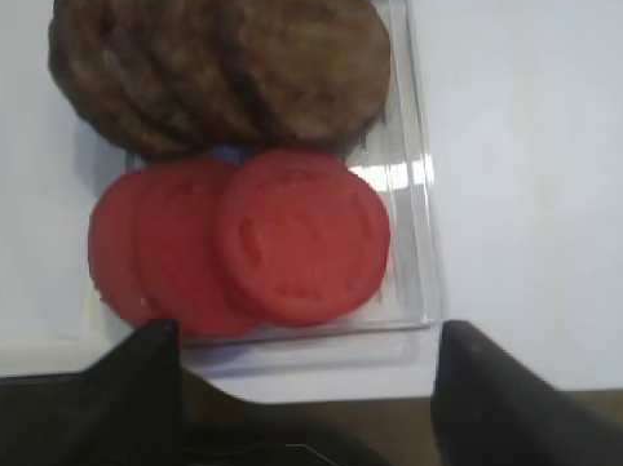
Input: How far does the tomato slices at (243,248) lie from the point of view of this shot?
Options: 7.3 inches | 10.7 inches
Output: 10.7 inches
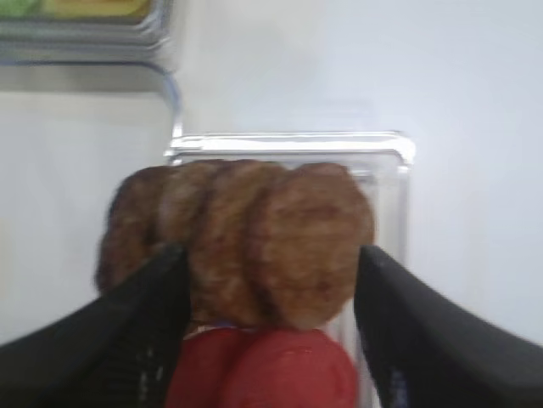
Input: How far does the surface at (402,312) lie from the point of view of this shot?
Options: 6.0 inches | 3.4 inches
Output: 3.4 inches
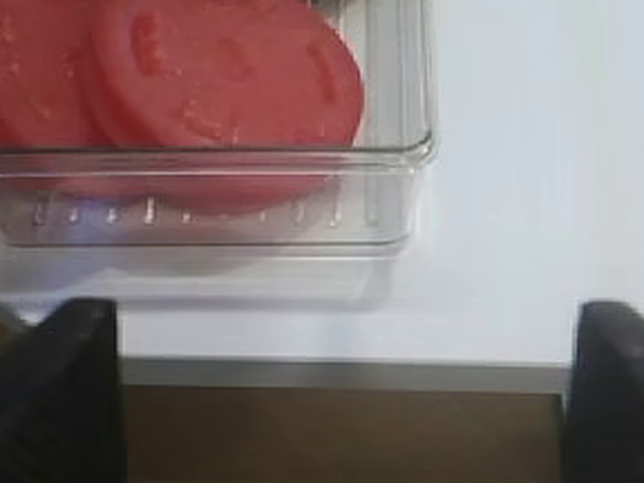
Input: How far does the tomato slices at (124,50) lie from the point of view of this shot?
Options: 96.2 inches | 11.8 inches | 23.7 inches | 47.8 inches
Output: 11.8 inches
